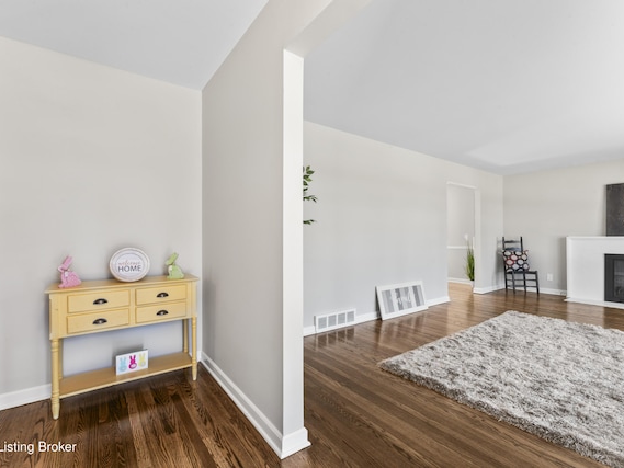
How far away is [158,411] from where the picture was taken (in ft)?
6.35

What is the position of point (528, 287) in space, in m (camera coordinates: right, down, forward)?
(4.36, 1.09, 6.24)

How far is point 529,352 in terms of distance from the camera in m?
2.95

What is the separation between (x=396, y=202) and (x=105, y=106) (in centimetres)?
358

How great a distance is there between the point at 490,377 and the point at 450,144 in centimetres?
311

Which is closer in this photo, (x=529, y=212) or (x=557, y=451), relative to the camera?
(x=557, y=451)

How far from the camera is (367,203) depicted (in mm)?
4074

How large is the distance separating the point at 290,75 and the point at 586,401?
9.27 feet

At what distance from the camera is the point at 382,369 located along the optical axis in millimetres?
2588

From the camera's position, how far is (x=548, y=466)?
61.2 inches

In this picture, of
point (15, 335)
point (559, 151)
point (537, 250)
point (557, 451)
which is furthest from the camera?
point (537, 250)

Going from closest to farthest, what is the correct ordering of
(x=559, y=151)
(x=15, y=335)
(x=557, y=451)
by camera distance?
(x=557, y=451), (x=15, y=335), (x=559, y=151)

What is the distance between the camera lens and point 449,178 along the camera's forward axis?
5320 mm

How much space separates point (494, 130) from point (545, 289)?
4.04 metres

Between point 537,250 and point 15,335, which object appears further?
point 537,250

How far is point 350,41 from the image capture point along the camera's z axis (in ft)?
6.70

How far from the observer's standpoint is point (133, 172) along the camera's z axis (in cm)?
243

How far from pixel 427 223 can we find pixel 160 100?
13.2 ft

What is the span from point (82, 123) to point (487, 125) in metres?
4.05

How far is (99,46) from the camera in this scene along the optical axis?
2091 mm

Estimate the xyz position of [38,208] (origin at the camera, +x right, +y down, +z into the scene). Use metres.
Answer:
(-1.93, -0.18, 2.08)

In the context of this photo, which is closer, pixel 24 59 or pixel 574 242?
pixel 24 59

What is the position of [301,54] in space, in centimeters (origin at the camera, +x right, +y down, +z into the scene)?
(-6, -97, 164)
